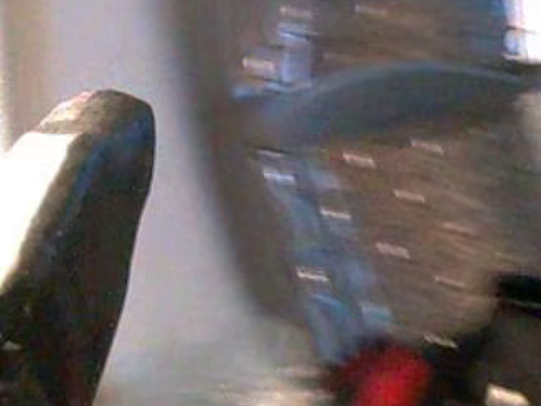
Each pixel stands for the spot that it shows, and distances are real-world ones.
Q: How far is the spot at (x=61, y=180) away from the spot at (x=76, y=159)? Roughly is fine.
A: I'd say 4 mm.
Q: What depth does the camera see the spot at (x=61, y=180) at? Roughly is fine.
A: About 68 mm.
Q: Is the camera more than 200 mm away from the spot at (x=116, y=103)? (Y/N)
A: N
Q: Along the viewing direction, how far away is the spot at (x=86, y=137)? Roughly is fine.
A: Approximately 74 mm.
